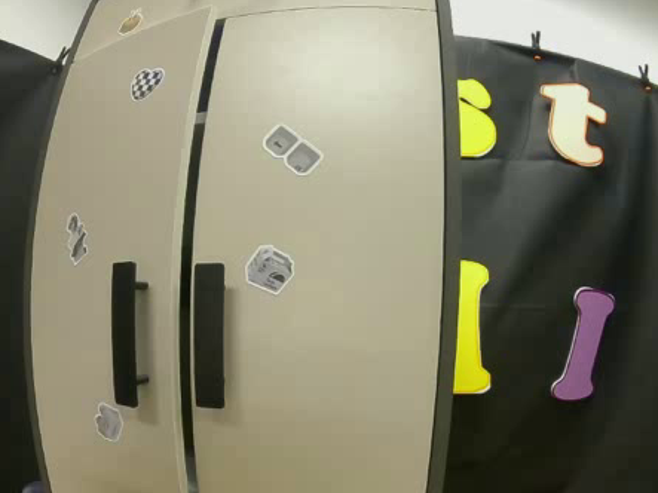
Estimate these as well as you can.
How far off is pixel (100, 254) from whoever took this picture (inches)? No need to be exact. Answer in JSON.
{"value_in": 19}

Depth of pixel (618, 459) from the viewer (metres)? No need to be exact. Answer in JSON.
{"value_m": 0.82}

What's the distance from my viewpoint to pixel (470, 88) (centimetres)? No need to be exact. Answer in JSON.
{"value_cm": 103}

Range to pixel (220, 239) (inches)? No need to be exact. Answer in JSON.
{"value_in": 17}

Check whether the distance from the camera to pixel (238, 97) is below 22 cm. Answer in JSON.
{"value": false}

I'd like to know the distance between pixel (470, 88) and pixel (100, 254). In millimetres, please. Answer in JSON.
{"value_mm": 947}

